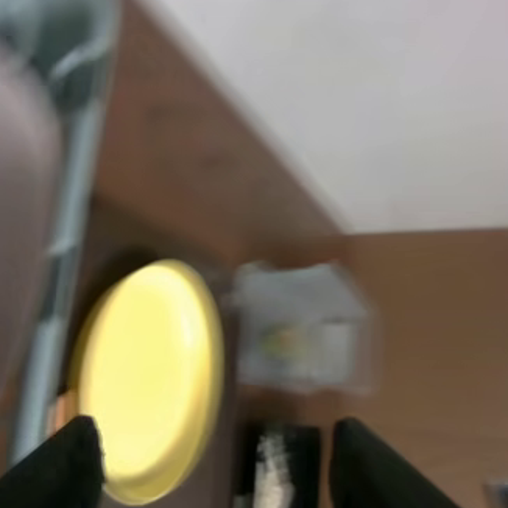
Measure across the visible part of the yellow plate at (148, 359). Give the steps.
Real size ≈ 19.2 cm
Edges: (140, 270), (161, 495)
Size in pixels = √((161 − 140)² + (495 − 270)²) = 226 px
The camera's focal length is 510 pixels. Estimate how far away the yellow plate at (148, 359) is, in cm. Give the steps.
Depth = focal length × real size / size in pixels = 510 × 19.2 / 226 = 43.3 cm
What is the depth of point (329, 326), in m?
0.832
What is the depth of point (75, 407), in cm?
34.8
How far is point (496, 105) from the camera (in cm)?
59.1
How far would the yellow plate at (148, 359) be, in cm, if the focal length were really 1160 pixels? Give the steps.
Depth = focal length × real size / size in pixels = 1160 × 19.2 / 226 = 98.5 cm
